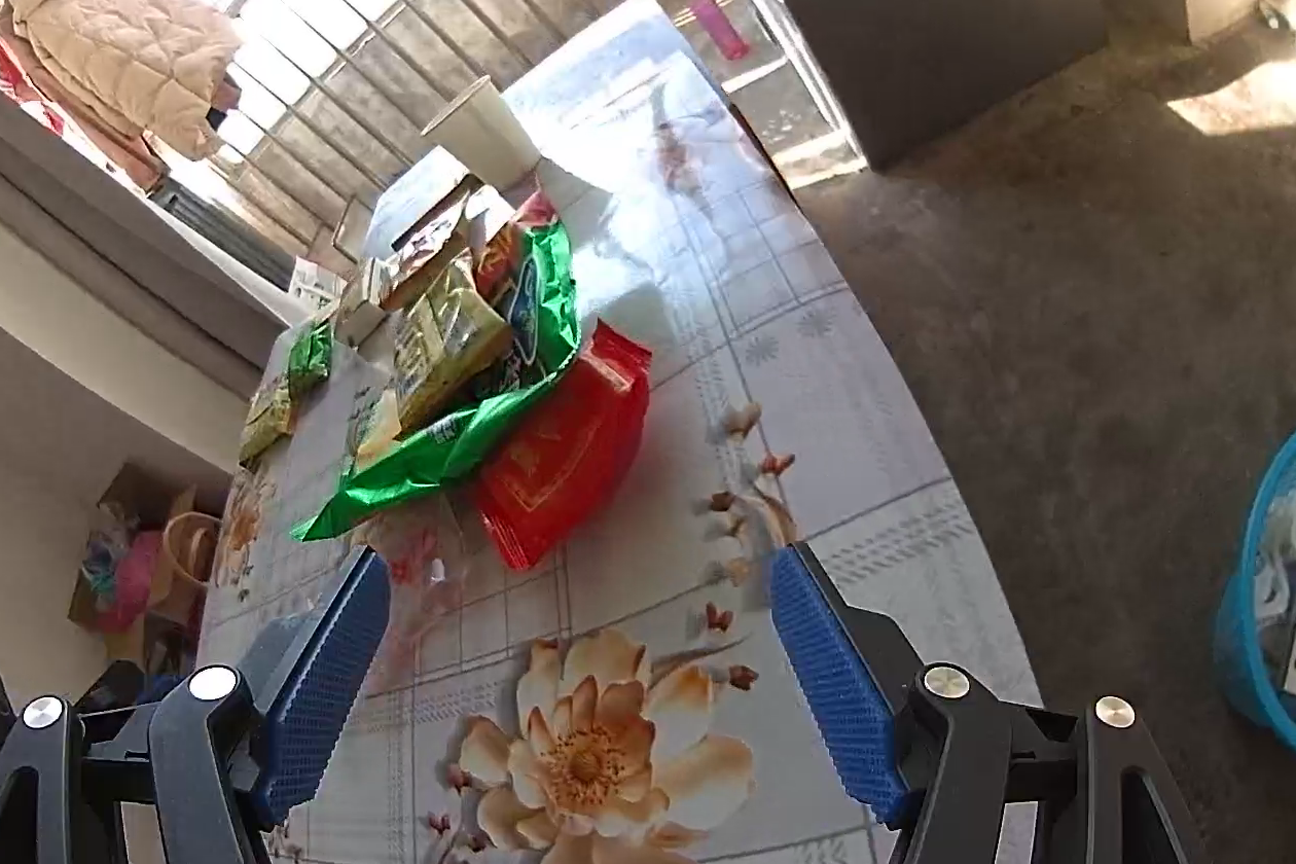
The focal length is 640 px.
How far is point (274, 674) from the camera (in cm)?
7.7
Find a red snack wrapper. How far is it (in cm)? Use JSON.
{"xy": [573, 446], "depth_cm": 24.9}
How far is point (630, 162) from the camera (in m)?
0.41
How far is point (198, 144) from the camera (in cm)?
154.3
